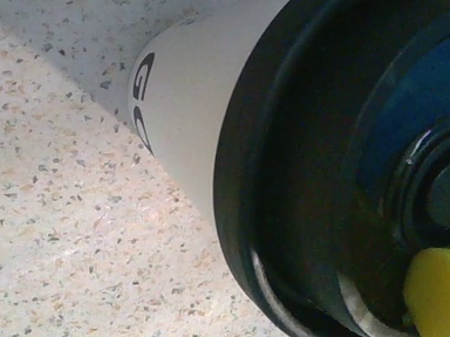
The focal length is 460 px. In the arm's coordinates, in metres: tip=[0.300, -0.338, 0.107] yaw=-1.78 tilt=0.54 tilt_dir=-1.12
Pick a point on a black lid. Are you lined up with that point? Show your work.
Black lid: at (299, 116)
Going straight down, the gripper lands at: (82, 153)
Error right in the picture ≈ 0.015 m
Error up in the picture ≈ 0.033 m
Picture right, in the arm's axes = (cos(yaw), sin(yaw)) = (cos(-1.78), sin(-1.78)) = (-0.208, -0.978)
Picture up, in the arm's axes = (-sin(yaw), cos(yaw)) = (0.978, -0.208)
Move = error right × picture right + error up × picture up = 0.015 × (-0.208, -0.978) + 0.033 × (0.978, -0.208) = (0.029, -0.022) m
Goal = tip + move = (0.300, -0.338) + (0.029, -0.022) = (0.329, -0.360) m
Length of the move = √(0.029² + (-0.022)²) = 0.036 m
Lined up (within 0.02 m)? 0.036 ≥ 0.02, so no
